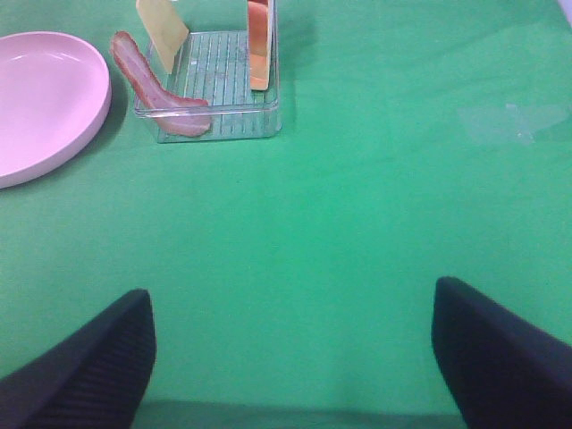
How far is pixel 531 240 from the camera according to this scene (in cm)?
35.9

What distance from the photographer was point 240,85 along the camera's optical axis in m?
0.476

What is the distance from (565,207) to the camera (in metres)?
0.375

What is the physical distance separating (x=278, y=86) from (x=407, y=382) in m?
0.282

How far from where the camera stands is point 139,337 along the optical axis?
108 millimetres

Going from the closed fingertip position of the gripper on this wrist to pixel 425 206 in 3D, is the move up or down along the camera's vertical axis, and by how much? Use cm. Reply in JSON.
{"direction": "up", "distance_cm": 2.4}

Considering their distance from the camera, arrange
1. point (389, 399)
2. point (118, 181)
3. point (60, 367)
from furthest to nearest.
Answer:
1. point (118, 181)
2. point (389, 399)
3. point (60, 367)

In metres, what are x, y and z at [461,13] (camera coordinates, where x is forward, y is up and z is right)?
(0.525, 0.214, 0.205)

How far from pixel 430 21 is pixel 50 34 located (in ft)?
1.398

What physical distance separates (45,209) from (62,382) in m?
0.369

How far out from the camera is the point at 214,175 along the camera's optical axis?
0.412 meters

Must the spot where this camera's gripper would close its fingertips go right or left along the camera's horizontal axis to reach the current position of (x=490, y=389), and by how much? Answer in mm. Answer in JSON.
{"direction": "right", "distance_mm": 42}

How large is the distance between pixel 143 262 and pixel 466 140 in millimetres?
308

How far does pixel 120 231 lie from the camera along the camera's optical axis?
38.3 cm

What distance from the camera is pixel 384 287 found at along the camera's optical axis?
1.128ft

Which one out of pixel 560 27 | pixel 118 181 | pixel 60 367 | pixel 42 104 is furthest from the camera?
pixel 560 27

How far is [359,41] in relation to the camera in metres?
0.507

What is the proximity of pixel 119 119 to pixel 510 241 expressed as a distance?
38.0cm

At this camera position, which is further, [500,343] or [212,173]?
[212,173]

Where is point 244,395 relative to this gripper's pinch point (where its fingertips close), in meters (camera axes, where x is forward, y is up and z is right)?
(0.186, -0.103, -0.028)

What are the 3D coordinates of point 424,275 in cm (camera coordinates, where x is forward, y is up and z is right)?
(34.8, -6.0, 10.8)

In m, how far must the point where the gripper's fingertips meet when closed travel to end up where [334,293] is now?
0.230

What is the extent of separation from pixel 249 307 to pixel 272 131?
0.577ft

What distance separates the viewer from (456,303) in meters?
0.105

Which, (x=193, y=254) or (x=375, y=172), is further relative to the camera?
(x=375, y=172)

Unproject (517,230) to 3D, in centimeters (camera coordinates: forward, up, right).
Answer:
(36.6, -2.6, 18.8)

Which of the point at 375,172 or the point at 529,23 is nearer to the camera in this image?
the point at 375,172
